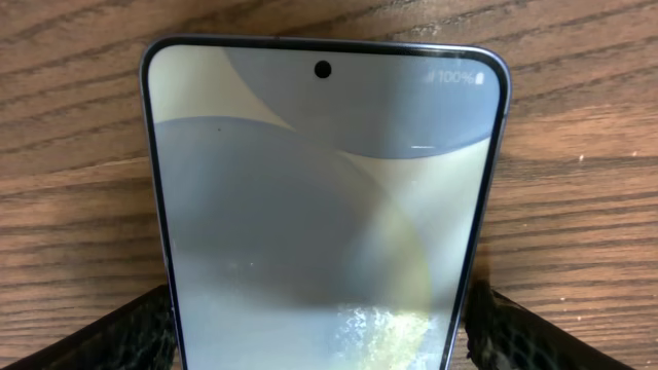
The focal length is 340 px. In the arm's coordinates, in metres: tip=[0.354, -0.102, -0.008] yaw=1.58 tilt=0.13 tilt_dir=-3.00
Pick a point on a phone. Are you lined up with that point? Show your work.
Phone: at (325, 139)
Spot straight below the gripper: (326, 303)
Error right in the picture ≈ -0.001 m
Error up in the picture ≈ 0.048 m
Picture right, in the arm's axes = (cos(yaw), sin(yaw)) = (cos(1.58), sin(1.58)) = (-0.009, 1.000)
Picture up, in the arm's axes = (-sin(yaw), cos(yaw)) = (-1.000, -0.009)
Move = error right * picture right + error up * picture up = -0.001 * (-0.009, 1.000) + 0.048 * (-1.000, -0.009) = (-0.048, -0.001) m
New position = tip + move = (0.354, -0.102) + (-0.048, -0.001) = (0.306, -0.103) m
Length of the move = sqrt((-0.048)^2 + (-0.001)^2) = 0.048 m
Lined up (within 0.02 m)? 0.048 >= 0.02, so no
